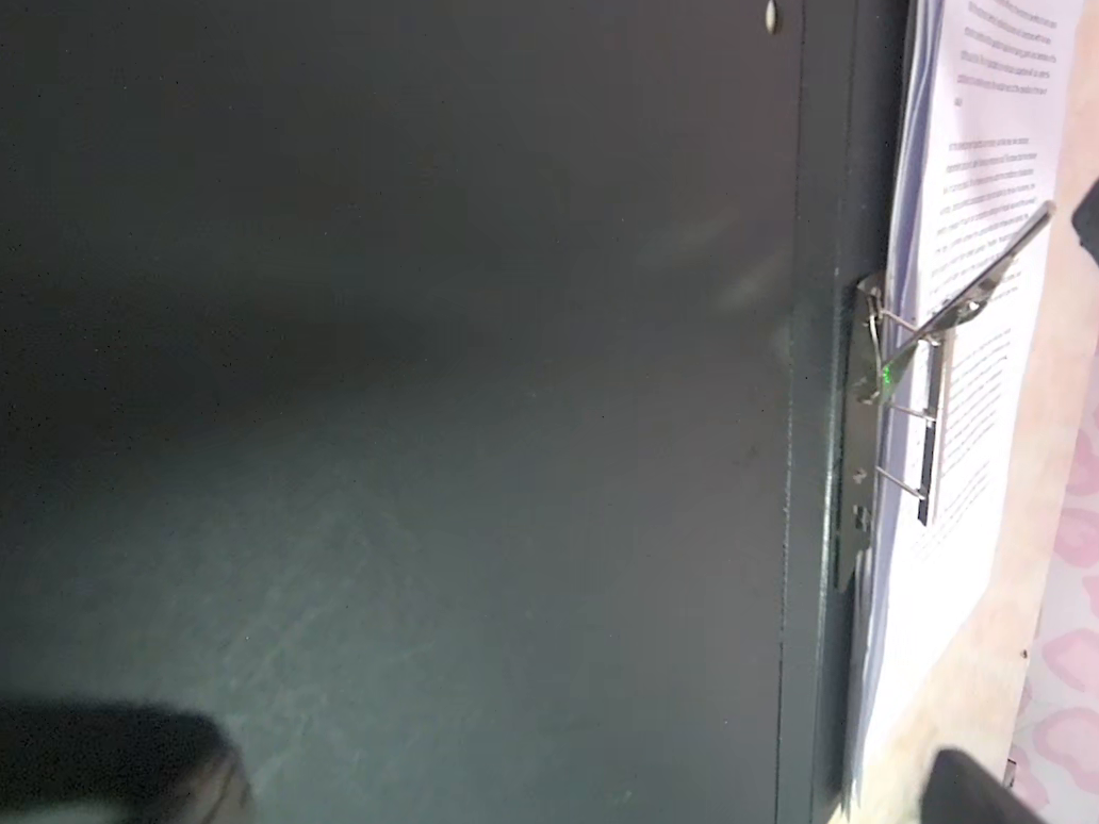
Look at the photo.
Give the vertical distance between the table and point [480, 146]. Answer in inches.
Roughly 0.0 in
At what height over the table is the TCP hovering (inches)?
Roughly 1.4 in
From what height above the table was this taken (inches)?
Roughly 3.5 in
